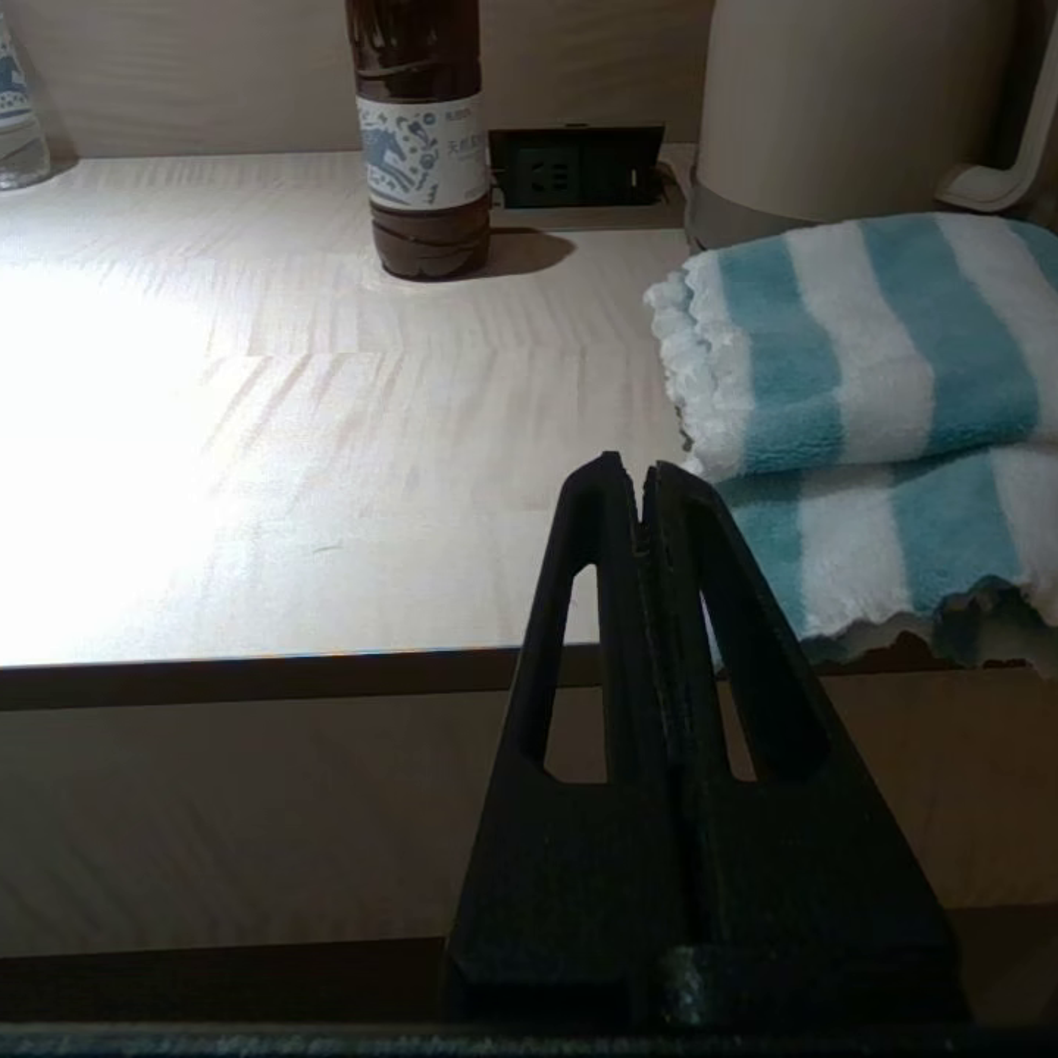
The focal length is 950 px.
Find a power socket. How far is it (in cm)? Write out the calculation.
Pixel: (573, 166)
Opposite edges: (577, 125), (579, 207)
Span in pixels = √((579 − 577)² + (207 − 125)²) = 82 px
Real span ≈ 5.2 cm
Distance = focal length × real span / span in pixels = 950 × 5.2 / 82 = 60.2 cm
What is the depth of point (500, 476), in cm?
36.6
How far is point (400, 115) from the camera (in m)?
0.459
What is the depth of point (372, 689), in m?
0.300
